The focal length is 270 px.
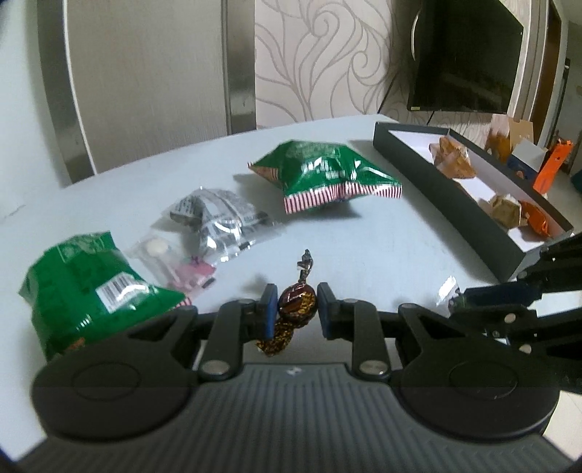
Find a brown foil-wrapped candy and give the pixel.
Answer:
(297, 307)

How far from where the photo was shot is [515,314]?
0.325ft

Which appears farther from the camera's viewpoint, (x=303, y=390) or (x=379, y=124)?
(x=379, y=124)

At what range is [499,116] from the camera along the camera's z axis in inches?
45.96

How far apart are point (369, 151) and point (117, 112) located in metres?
0.424

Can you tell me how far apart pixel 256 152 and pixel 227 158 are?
4.3cm

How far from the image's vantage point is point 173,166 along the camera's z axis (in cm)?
33.7

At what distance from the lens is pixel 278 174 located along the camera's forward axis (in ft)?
0.809

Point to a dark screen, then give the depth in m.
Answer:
[466, 55], 0.626 m

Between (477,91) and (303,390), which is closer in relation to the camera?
(303,390)

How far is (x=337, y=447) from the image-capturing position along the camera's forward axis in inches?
1.40

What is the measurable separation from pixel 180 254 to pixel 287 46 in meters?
0.495

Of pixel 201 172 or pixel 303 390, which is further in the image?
pixel 201 172

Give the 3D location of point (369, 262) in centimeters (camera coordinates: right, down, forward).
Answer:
(6.1, 3.1, 21.7)

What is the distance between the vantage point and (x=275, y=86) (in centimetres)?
53.1

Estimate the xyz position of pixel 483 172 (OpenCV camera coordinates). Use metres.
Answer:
(0.305, -0.085, 0.355)

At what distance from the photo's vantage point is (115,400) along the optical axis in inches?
1.61

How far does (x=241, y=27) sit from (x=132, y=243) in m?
0.390

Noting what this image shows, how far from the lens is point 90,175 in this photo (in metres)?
0.375
